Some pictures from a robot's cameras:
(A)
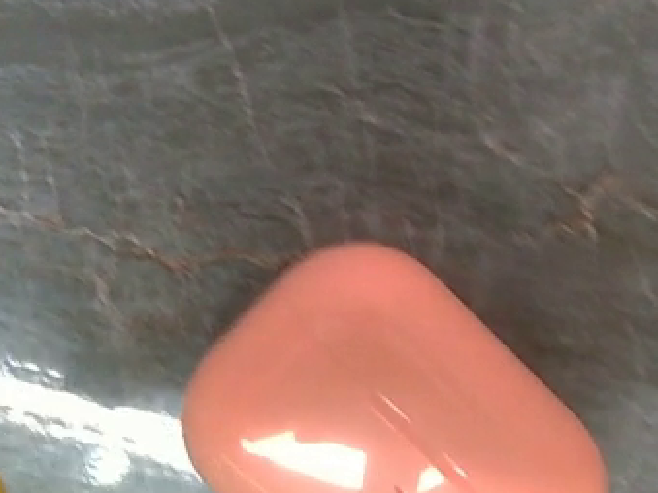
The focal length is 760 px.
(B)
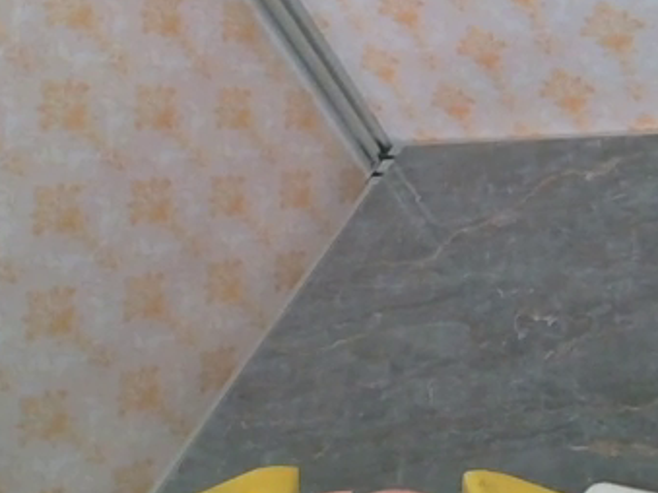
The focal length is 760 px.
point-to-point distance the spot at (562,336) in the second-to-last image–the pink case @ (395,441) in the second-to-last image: 1.4 inches
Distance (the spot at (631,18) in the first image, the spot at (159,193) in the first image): 2.9 inches
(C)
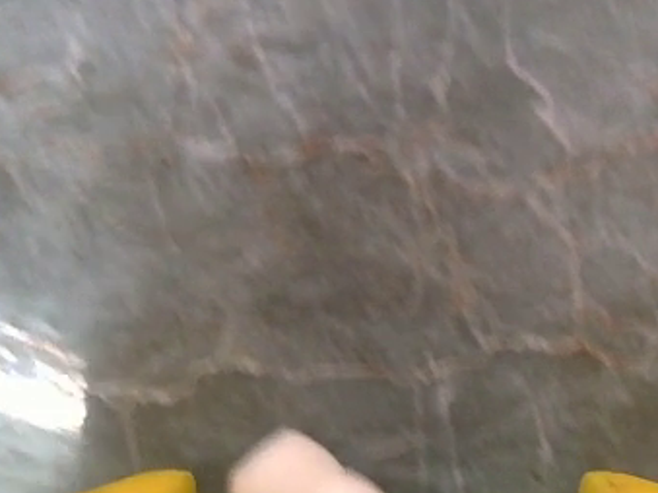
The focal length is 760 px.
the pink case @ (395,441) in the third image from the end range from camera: 4.0 inches
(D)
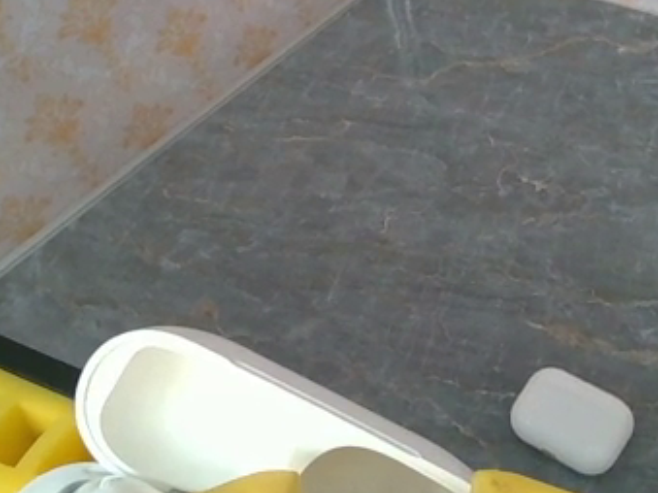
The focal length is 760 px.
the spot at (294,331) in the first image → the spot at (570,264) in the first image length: 1.8 inches
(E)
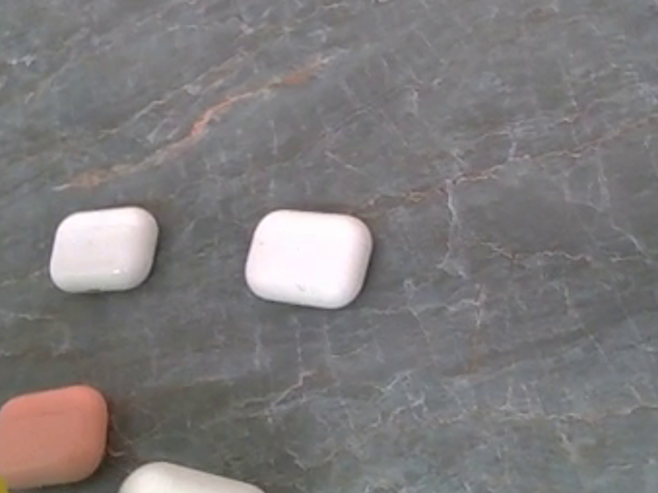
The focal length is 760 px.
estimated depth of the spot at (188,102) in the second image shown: 31.6 inches
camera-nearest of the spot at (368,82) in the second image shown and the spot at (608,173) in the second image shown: The spot at (608,173) in the second image shown
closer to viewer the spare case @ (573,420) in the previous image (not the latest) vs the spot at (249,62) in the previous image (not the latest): The spare case @ (573,420) in the previous image (not the latest)
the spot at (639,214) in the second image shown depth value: 24.0 inches
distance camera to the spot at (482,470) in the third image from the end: 3.6 inches
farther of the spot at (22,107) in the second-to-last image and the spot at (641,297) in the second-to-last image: The spot at (22,107) in the second-to-last image
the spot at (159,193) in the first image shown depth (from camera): 4.6 inches
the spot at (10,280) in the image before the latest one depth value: 23.8 inches
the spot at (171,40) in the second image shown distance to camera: 30.9 inches
